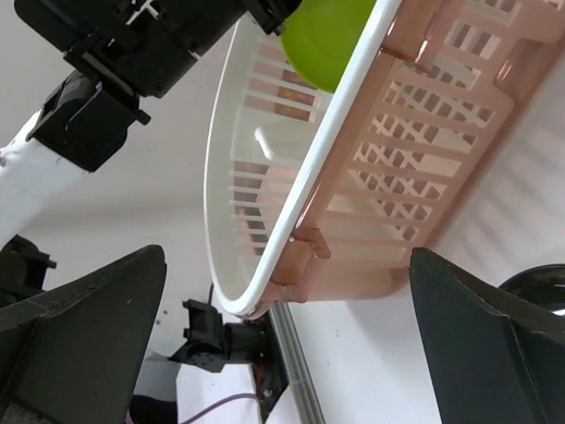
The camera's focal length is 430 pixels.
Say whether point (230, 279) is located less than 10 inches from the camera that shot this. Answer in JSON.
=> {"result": false}
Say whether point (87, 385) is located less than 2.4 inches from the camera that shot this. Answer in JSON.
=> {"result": false}
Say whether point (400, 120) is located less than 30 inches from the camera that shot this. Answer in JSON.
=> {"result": true}
